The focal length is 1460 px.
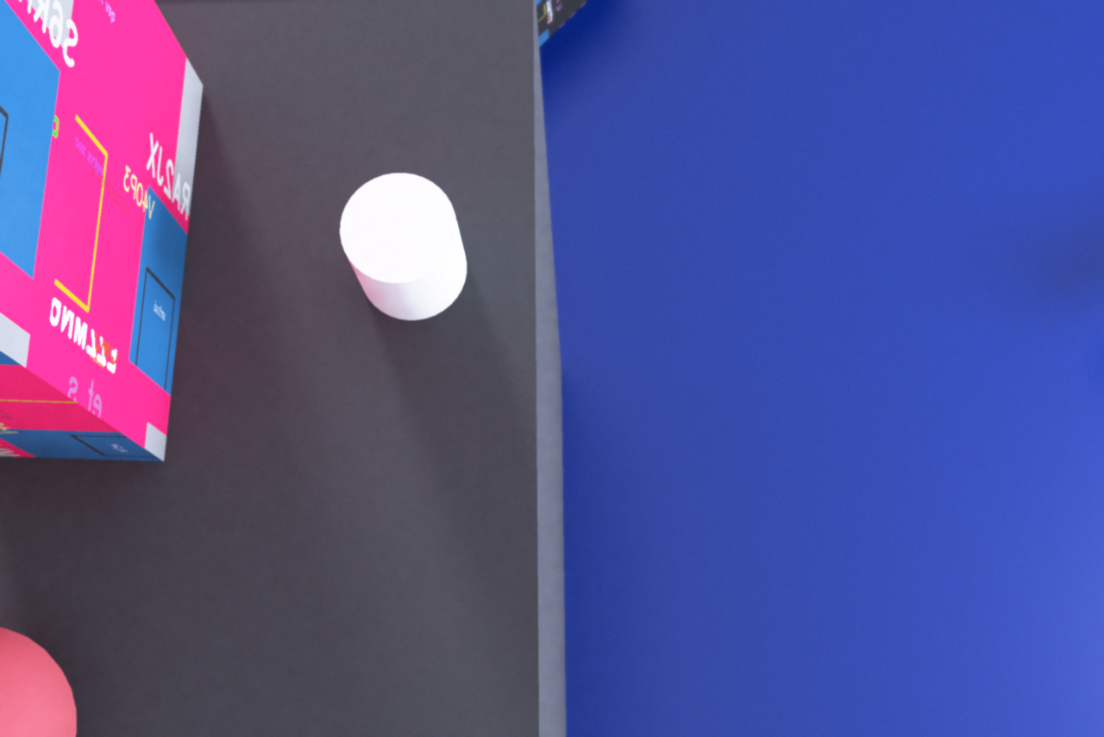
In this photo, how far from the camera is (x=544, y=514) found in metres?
0.368

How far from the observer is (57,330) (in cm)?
25.0

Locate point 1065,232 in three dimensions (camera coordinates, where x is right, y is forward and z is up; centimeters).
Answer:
(25.7, 73.3, 6.8)

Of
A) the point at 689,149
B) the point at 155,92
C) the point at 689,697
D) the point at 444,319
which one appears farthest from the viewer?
the point at 689,149

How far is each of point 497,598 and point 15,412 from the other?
4.05 inches

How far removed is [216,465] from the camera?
1.032 ft

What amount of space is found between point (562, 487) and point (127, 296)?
1.422 ft

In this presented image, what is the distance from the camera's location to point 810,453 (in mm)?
708

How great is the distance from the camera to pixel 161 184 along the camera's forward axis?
1.007ft

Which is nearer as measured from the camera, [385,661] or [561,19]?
[385,661]

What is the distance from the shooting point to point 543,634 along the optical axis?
0.343m

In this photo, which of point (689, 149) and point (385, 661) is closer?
point (385, 661)

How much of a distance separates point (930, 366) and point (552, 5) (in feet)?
0.853

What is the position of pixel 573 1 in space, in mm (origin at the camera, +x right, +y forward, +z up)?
(11, 756, 190)

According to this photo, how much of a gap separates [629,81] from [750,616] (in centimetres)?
28.0

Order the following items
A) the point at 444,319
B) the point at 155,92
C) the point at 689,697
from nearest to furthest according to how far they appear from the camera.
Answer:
the point at 155,92
the point at 444,319
the point at 689,697

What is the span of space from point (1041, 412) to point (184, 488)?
50.7 cm

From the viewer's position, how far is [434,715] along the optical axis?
30.0 cm

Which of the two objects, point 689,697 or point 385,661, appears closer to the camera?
point 385,661

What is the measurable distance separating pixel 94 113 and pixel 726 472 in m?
0.481

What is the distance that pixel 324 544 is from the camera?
310 millimetres

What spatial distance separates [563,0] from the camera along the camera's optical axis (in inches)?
29.30

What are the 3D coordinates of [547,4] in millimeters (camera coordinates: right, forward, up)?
(-2, 732, 182)
